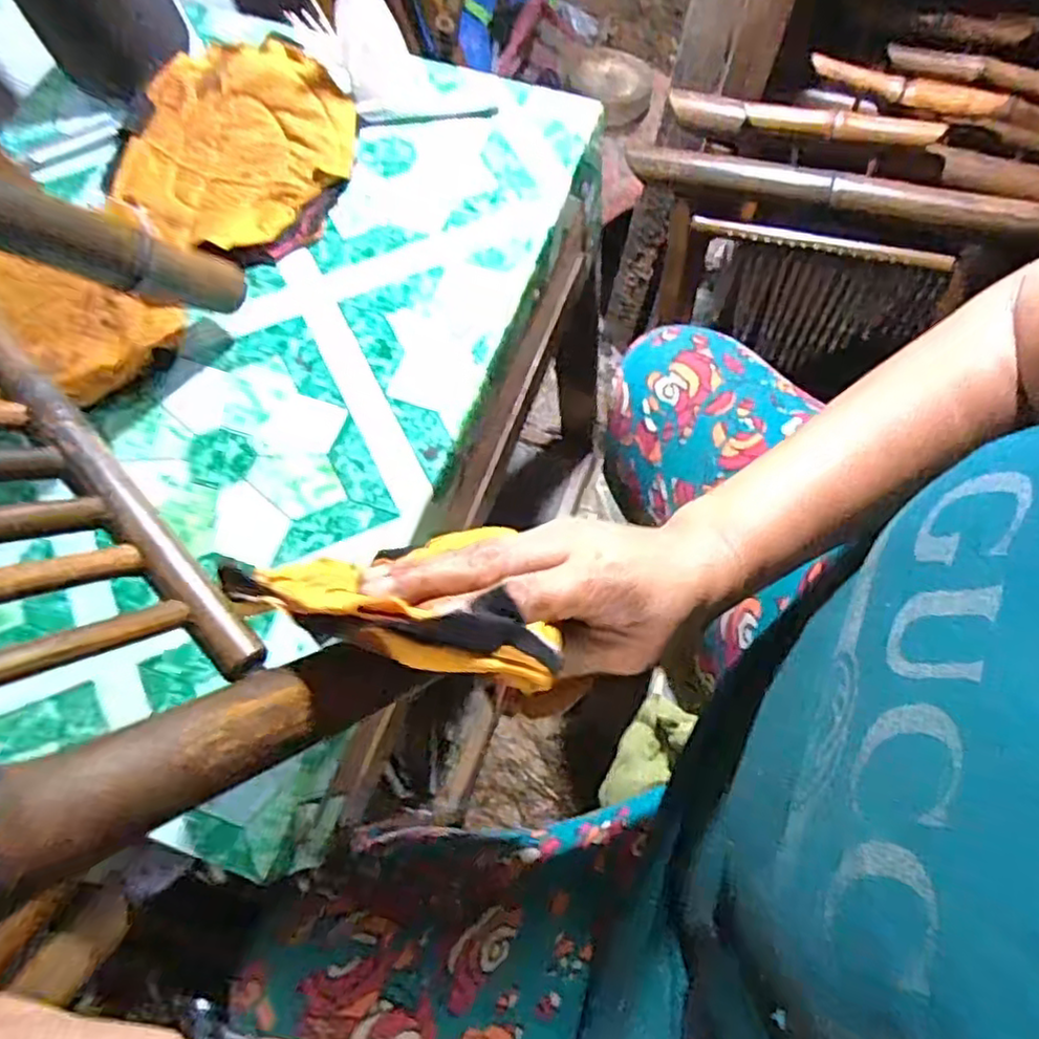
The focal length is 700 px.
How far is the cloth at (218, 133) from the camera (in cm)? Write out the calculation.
Opposite edges: (119, 158), (355, 158)
True span ~ 16.1 cm
Span in the image = 355 - 119 = 236 px
Distance from the camera = focal length * true span / span in the image = 700 * 16.1 / 236 = 47.8 cm
